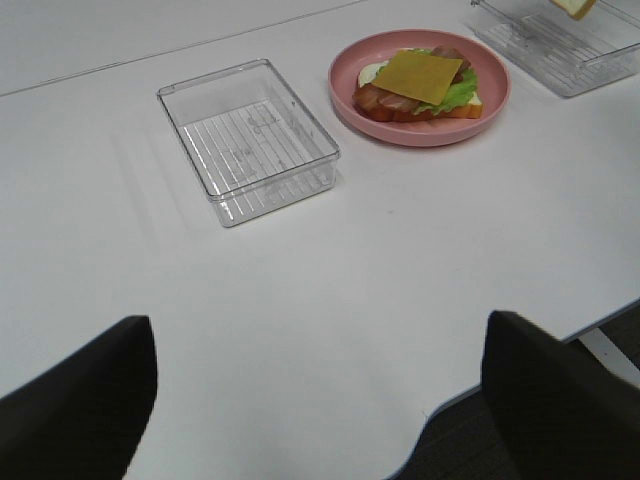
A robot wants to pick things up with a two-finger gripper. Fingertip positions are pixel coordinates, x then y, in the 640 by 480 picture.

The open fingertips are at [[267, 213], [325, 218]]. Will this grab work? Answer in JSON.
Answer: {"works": false, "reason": "finger_hits_object"}

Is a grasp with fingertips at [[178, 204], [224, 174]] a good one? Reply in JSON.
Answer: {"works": true}

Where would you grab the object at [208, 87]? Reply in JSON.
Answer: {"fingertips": [[292, 143], [343, 148]]}

